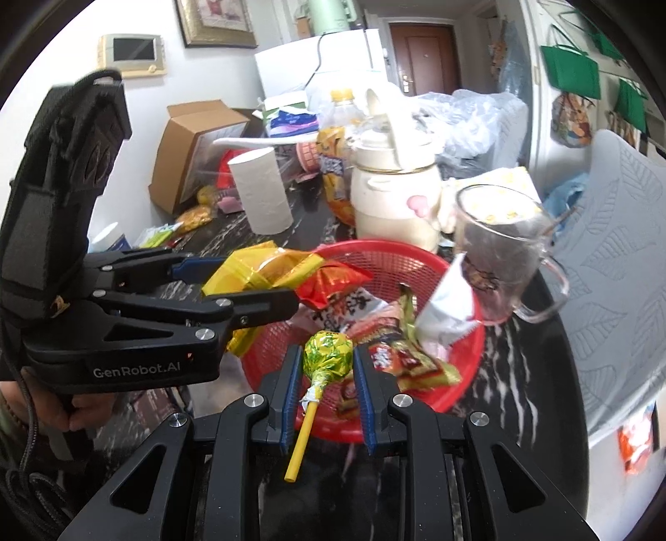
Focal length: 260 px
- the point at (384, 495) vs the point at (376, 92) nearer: The point at (384, 495).
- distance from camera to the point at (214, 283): 14 cm.
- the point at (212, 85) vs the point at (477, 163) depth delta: 18 cm.
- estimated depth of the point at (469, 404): 16 cm.
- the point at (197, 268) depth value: 16 cm.
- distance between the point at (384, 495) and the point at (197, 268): 20 cm.
